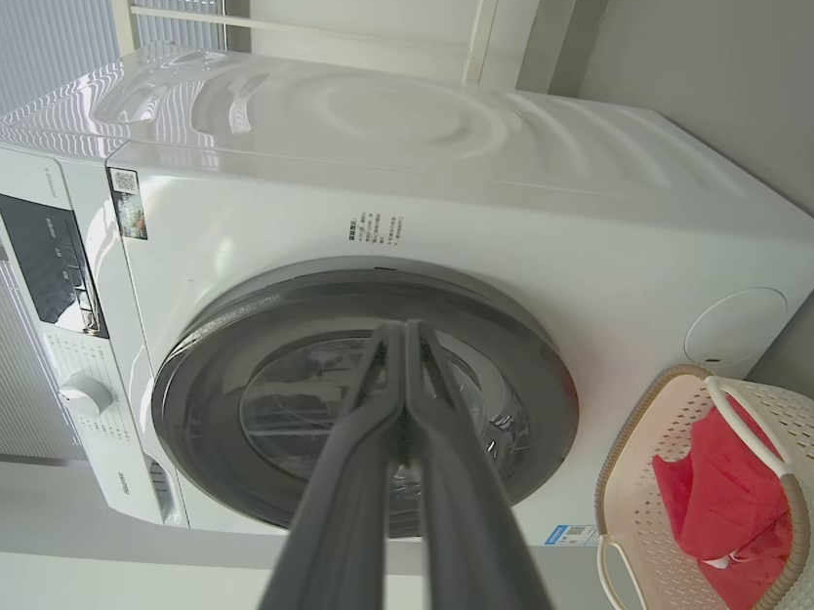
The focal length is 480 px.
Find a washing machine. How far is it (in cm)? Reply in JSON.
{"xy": [253, 203], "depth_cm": 41.6}
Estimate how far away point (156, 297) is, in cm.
46.5
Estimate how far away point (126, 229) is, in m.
0.431
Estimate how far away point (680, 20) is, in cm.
79.5
